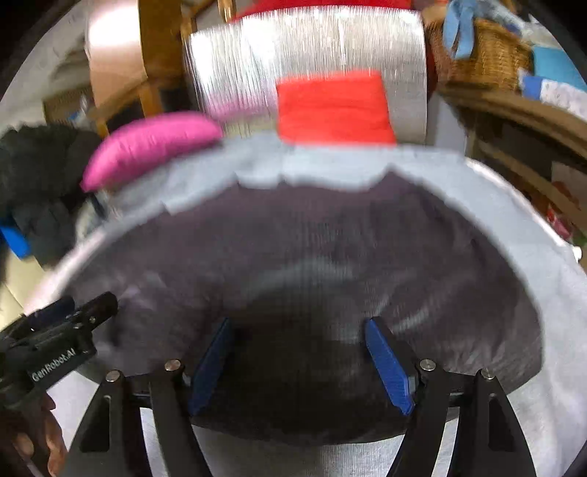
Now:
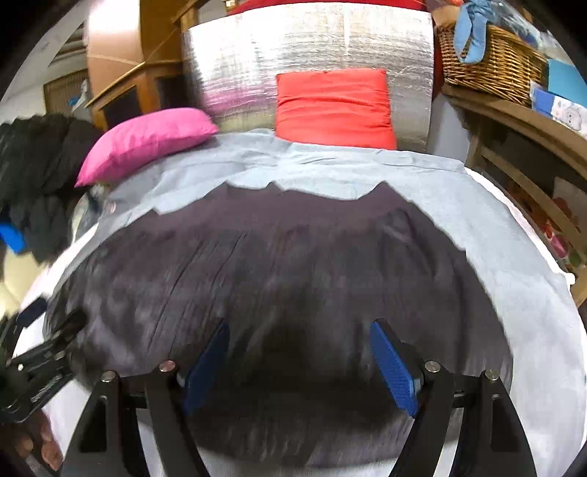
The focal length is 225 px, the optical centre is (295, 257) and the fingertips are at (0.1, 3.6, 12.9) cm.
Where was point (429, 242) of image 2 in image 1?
[445, 222]
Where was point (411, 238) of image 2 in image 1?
[426, 219]
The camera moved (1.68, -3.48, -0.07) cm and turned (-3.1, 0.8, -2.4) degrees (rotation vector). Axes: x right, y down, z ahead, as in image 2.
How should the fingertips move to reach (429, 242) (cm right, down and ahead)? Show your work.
Same point in image 1: (445, 222)
Lens distortion: too large to triangulate
Depth ≈ 19.7 cm
Right of the camera ≈ 13.3 cm
Down from the camera ≈ -1.5 cm
From the fingertips = (right, down, depth) - fingertips = (13.3, -1.5, 19.7) - (0.1, 3.6, 12.9) = (13.2, -5.1, 6.8) cm
Is that point where the fingertips would close? no
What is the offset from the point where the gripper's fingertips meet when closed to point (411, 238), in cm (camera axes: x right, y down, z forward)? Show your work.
Same point in image 1: (426, 219)
Lens distortion: too large to triangulate
Depth ≈ 20.8 cm
Right of the camera ≈ 11.8 cm
Down from the camera ≈ -2.0 cm
From the fingertips = (right, down, depth) - fingertips = (11.8, -2.0, 20.8) - (0.1, 3.6, 12.9) = (11.7, -5.6, 7.9) cm
Is that point where the fingertips would close? no
